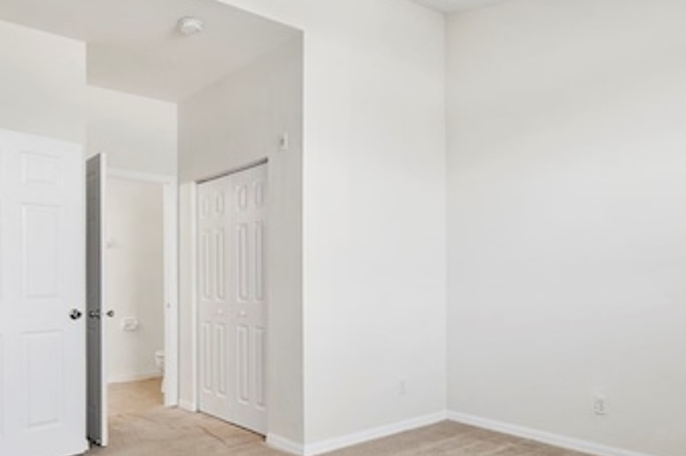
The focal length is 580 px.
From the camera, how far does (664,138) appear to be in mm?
3741

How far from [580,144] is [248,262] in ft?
8.55

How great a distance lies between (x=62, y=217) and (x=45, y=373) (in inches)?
40.9

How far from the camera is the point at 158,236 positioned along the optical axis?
6.92 metres

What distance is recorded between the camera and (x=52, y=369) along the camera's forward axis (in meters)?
3.75

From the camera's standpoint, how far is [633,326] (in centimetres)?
376

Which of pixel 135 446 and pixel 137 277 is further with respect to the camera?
pixel 137 277

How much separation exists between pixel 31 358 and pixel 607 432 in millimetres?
3866

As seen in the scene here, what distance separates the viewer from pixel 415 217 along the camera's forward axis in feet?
15.3

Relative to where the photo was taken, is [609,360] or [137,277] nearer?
[609,360]

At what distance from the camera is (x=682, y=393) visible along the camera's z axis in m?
3.51

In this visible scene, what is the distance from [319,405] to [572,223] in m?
2.20

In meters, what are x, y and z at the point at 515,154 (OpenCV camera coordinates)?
(1.31, -0.53, 4.47)

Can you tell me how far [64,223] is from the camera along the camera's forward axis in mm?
3894

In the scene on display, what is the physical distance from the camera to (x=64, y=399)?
12.4 feet

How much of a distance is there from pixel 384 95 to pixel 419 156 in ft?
1.86

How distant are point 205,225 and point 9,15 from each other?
2069 millimetres

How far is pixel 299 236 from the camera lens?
3.99 m

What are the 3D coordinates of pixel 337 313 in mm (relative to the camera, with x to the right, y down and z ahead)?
(-39, 634, 4090)

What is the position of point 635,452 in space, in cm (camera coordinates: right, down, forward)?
(193, 149, 364)
